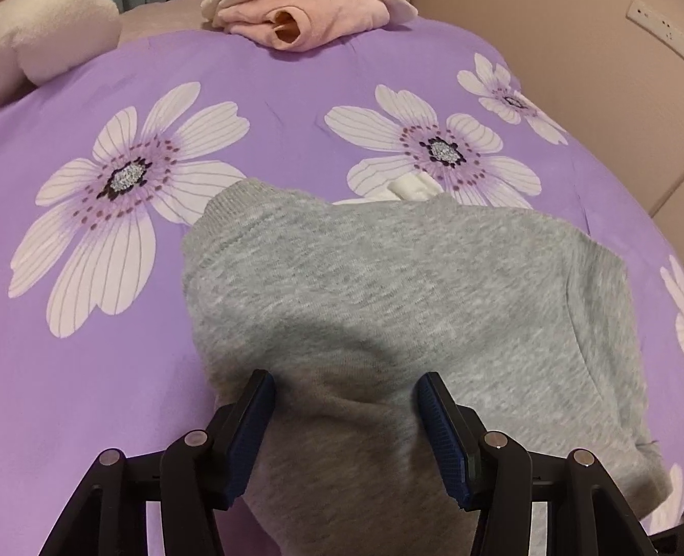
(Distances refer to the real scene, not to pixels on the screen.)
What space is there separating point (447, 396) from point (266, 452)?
0.062 metres

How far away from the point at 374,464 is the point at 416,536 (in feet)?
0.101

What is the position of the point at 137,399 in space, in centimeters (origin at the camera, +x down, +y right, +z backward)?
(5.7, -10.0, -12.1)

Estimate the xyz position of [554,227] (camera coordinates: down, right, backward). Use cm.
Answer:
(-3.0, 11.6, -14.4)

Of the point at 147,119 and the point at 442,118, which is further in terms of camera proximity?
the point at 442,118

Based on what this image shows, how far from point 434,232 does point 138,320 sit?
159mm

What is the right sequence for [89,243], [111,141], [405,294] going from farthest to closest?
[111,141] > [89,243] > [405,294]

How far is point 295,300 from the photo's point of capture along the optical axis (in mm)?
105

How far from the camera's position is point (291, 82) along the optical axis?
0.297 meters

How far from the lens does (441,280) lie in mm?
119

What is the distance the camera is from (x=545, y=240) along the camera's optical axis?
13.9cm

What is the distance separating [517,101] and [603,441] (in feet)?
1.907

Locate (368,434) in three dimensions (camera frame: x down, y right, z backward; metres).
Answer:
(0.051, 0.008, -0.094)

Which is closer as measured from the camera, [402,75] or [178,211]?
[178,211]

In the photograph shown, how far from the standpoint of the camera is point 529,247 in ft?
0.447

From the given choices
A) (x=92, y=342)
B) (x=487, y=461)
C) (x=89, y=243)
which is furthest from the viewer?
(x=89, y=243)

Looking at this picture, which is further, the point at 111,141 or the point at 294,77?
the point at 294,77

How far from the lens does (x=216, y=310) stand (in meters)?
0.103

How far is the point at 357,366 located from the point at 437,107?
1.187 feet

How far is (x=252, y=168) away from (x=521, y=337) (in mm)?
214

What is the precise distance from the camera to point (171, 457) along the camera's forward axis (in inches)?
2.43

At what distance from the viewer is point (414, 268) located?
0.393ft

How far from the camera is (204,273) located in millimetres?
105
